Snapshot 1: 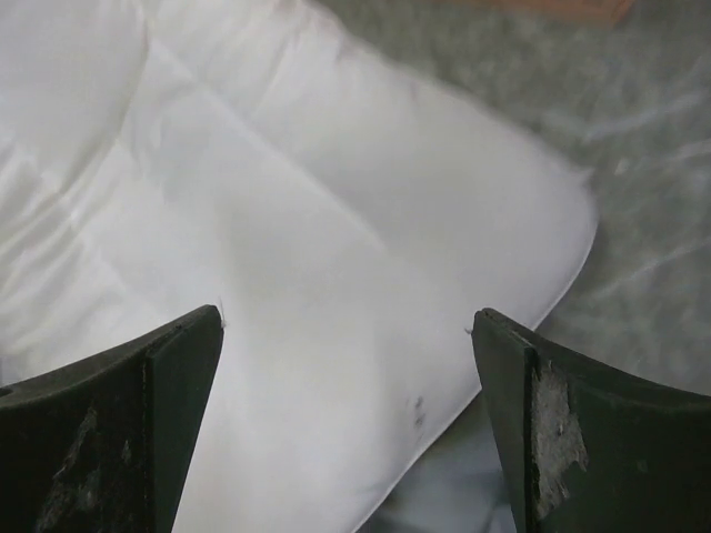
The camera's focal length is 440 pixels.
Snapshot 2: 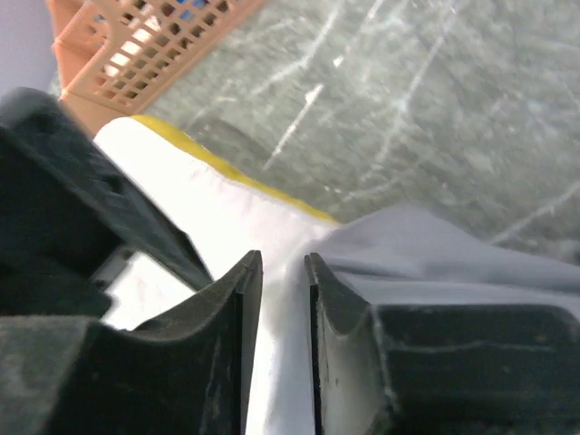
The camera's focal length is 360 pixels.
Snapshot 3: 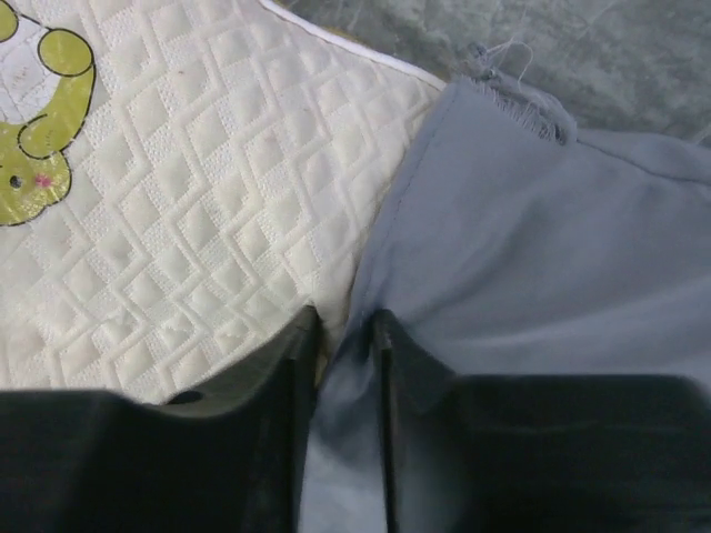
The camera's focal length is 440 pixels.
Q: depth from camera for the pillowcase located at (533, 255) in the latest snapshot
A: 156 mm
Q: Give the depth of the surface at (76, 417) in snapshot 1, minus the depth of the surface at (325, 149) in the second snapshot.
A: -248 mm
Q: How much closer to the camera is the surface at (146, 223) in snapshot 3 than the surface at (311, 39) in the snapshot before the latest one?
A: 217 mm
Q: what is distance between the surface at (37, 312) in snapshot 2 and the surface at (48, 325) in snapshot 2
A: 157 mm
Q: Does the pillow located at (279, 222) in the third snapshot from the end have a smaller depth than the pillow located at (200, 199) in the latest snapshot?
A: no
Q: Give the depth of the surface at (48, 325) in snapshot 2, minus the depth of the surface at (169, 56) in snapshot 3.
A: -84 mm
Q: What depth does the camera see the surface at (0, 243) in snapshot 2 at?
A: 141 mm
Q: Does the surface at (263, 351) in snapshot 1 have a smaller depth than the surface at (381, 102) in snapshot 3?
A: no
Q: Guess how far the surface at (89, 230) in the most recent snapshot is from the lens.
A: 123 mm
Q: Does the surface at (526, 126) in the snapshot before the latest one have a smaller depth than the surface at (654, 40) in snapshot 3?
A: no
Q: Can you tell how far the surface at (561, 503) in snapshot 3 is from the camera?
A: 32 mm
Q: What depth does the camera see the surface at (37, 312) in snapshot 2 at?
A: 160 mm
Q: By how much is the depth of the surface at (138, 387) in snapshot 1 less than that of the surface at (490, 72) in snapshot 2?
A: 162 mm
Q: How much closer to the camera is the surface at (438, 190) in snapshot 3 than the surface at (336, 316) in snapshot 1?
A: 113 mm
